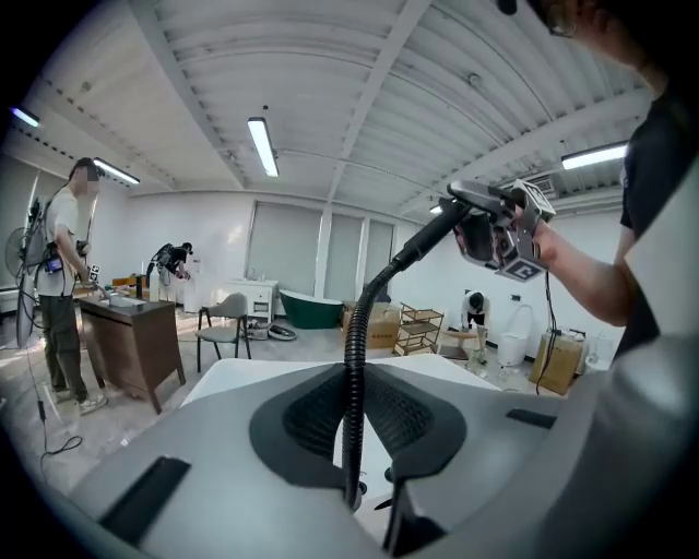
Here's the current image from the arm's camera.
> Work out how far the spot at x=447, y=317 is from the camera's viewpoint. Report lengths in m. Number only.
4.1
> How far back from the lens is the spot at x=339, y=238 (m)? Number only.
4.1
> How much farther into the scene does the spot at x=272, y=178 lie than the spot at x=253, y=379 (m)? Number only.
2.3
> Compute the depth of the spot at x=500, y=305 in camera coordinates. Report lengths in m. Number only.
2.8
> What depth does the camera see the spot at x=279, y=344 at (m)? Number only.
2.4
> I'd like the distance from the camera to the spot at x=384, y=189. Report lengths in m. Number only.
3.3
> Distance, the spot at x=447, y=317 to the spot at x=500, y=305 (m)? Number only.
1.5
